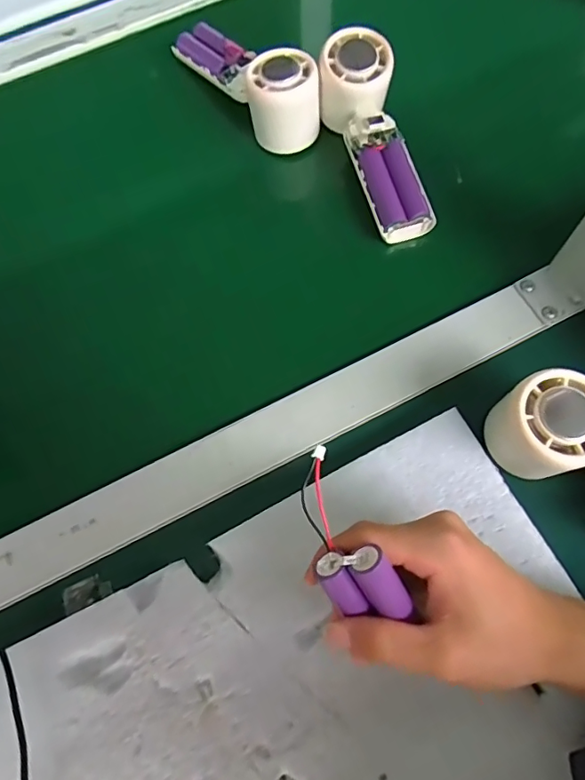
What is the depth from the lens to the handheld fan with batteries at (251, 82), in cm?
42.9
